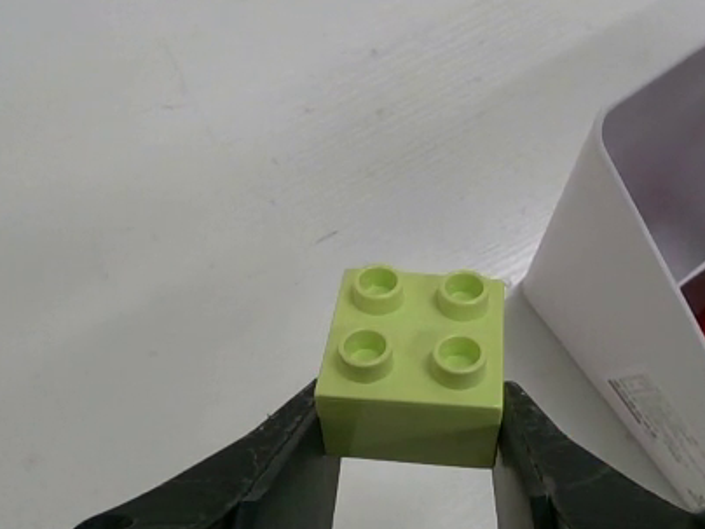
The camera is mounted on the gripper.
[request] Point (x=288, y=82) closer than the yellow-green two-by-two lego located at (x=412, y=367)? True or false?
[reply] False.
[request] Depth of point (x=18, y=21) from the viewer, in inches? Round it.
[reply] Point (x=18, y=21) sits about 14 in away.
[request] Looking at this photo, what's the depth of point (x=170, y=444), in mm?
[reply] About 282 mm.
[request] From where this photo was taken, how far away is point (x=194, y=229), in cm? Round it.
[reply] It's 31 cm away.
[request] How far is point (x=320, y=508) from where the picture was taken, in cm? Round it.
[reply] Point (x=320, y=508) sits about 12 cm away.
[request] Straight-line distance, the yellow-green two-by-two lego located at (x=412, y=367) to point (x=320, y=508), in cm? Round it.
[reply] roughly 3 cm
